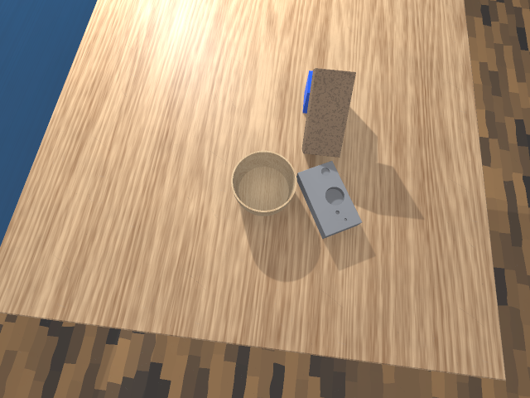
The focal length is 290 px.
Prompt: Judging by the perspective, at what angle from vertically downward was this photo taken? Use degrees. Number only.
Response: 17

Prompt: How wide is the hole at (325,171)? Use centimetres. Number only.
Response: 1.4

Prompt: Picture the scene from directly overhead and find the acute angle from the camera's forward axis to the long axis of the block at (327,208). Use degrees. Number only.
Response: 23

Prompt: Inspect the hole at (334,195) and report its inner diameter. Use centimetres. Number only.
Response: 3.1

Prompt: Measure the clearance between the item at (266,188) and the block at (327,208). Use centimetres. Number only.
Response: 1.0

